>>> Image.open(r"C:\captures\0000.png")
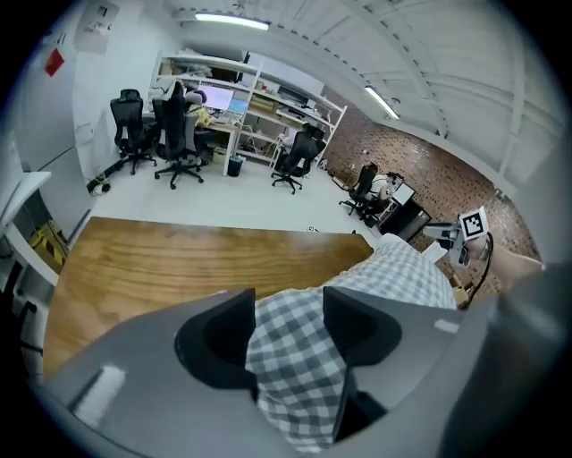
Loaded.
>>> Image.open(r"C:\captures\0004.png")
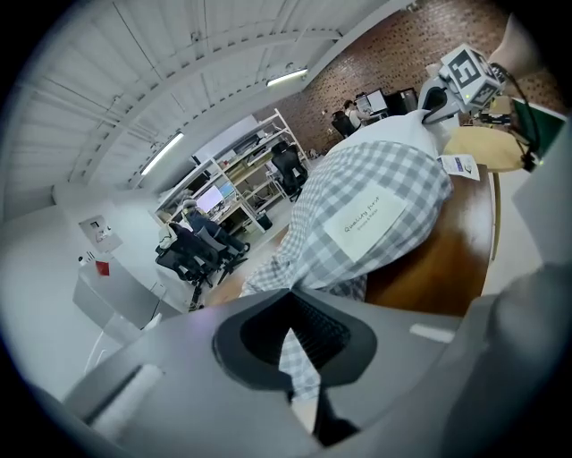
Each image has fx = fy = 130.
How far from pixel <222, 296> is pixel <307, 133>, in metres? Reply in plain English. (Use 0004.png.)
Around 5.45 m.
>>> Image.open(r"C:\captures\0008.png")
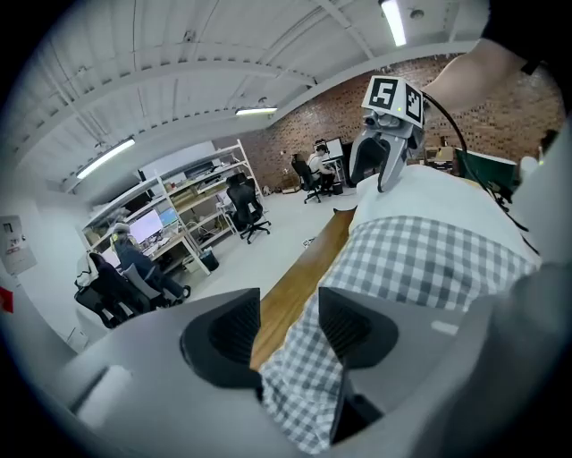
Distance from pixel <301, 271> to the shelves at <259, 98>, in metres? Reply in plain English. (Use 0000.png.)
Somewhere around 2.80 m.
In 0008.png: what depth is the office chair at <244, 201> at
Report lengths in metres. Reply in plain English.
2.01 m from the camera.
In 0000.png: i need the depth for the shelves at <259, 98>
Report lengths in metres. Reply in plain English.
Its depth is about 1.88 m.
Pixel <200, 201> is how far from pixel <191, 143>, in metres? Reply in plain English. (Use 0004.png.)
Around 1.63 m.
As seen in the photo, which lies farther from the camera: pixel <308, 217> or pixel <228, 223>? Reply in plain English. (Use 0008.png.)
Pixel <228, 223> is more distant.
